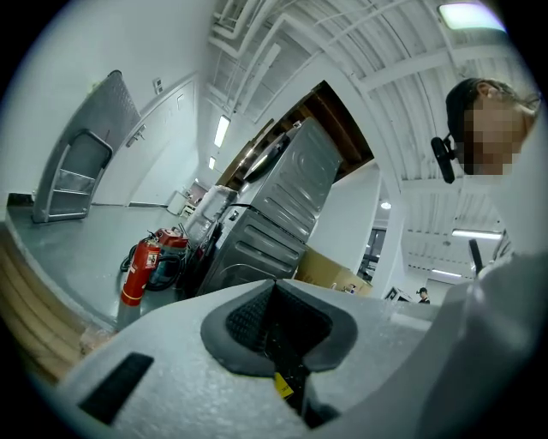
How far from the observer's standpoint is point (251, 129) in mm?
2148

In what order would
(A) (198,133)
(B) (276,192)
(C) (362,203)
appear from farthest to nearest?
(A) (198,133) > (C) (362,203) > (B) (276,192)

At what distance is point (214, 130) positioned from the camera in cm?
272.3

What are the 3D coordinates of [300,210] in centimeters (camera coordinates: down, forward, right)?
(-3.6, 80.3, 16.4)

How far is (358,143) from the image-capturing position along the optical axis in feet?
5.048

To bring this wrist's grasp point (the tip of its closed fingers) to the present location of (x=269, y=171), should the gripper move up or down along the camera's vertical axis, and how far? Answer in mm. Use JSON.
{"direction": "up", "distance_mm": 309}

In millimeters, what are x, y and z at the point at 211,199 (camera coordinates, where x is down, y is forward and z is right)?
(-190, 1370, -700)

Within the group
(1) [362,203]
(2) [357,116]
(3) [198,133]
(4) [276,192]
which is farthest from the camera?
(3) [198,133]

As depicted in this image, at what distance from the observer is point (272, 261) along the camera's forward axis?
725mm

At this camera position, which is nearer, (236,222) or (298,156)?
(236,222)

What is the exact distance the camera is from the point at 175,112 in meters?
1.345

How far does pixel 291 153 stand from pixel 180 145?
2.867 metres

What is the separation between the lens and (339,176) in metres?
1.913

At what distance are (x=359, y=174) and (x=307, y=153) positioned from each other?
1.536 m

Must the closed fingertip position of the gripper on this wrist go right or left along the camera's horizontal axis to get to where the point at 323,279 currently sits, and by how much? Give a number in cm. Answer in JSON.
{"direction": "right", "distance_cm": 33.5}

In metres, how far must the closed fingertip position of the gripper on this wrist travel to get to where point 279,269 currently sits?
0.701

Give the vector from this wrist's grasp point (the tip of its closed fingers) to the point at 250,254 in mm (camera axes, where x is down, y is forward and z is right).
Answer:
(145, 543, -131)

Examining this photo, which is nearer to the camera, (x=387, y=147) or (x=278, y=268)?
(x=278, y=268)

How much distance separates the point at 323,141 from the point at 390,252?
196.3 centimetres

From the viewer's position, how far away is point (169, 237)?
0.825 metres

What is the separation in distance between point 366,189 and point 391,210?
0.916 meters

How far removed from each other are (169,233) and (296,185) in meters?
1.021

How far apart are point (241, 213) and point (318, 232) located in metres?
1.478

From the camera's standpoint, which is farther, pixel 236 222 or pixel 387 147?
pixel 387 147

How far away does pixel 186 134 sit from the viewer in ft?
7.035

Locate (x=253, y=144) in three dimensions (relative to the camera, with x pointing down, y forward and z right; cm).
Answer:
(-133.6, 221.3, -39.1)

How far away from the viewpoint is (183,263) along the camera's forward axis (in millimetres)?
927
